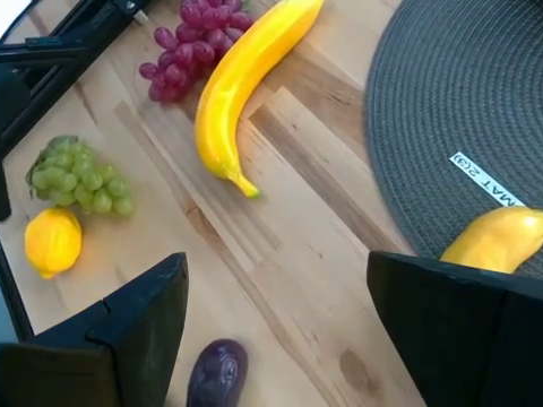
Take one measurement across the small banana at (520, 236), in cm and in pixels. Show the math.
Actual size ≈ 3.5 cm
Opposite edges: (520, 206), (520, 265)
Size in pixels = 265 - 206 = 59 px
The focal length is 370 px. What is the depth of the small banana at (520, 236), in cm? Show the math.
Depth = focal length × actual size / size in pixels = 370 × 3.5 / 59 = 21.9 cm
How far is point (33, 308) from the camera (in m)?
0.391
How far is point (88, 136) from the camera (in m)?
0.423
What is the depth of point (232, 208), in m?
0.328
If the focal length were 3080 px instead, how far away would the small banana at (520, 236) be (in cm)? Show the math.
Depth = focal length × actual size / size in pixels = 3080 × 3.5 / 59 = 182.7 cm
